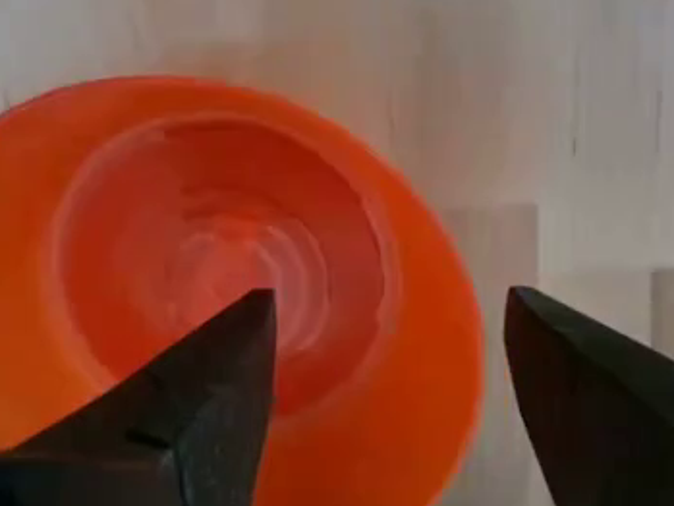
(1) What's the 3D distance pixel (454, 138) to pixel (669, 99)?
Solution: 5.2 centimetres.
(2) How much farther from the camera is pixel (522, 493) than pixel (288, 333)?
Solution: 3.1 centimetres.
(3) How much distance separates the camera from pixel (669, 99)?
Solution: 14.9 centimetres.
